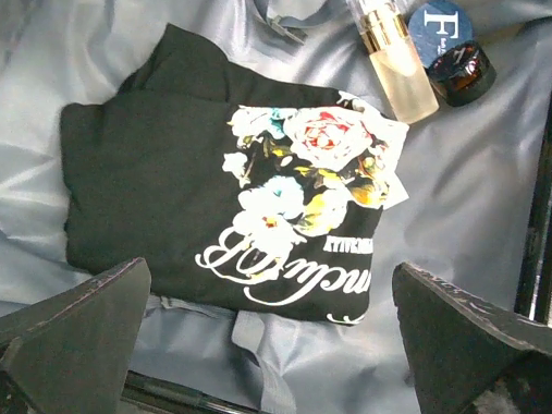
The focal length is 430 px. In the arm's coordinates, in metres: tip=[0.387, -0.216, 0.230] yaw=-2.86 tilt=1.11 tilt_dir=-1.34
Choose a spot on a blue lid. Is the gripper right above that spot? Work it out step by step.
Blue lid: at (440, 27)
Spot straight below the gripper: (246, 297)
Offset right in the picture ≈ 0.166 m
Offset up in the picture ≈ 0.237 m
Picture right, in the arm's axes = (cos(yaw), sin(yaw)) = (cos(-2.86), sin(-2.86)) = (-0.961, -0.278)
Picture up, in the arm's axes = (-sin(yaw), cos(yaw)) = (0.278, -0.961)
Move = offset right × picture right + offset up × picture up = 0.166 × (-0.961, -0.278) + 0.237 × (0.278, -0.961) = (-0.094, -0.274) m
New position = tip + move = (0.387, -0.216) + (-0.094, -0.274) = (0.293, -0.490) m
Distance to move = √((-0.094)² + (-0.274)²) = 0.290 m
Lined up (within 0.02 m)? 0.290 ≥ 0.02, so no
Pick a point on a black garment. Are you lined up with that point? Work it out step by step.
Black garment: at (188, 180)
Spot straight below the gripper: (246, 297)
Offset right in the picture ≈ -0.046 m
Offset up in the picture ≈ 0.087 m
Picture right, in the arm's axes = (cos(yaw), sin(yaw)) = (cos(-2.86), sin(-2.86)) = (-0.961, -0.278)
Picture up, in the arm's axes = (-sin(yaw), cos(yaw)) = (0.278, -0.961)
Move = offset right × picture right + offset up × picture up = -0.046 × (-0.961, -0.278) + 0.087 × (0.278, -0.961) = (0.068, -0.071) m
New position = tip + move = (0.387, -0.216) + (0.068, -0.071) = (0.455, -0.287) m
Distance to move = √(0.068² + (-0.071)²) = 0.098 m
Lined up (within 0.02 m)? 0.098 ≥ 0.02, so no
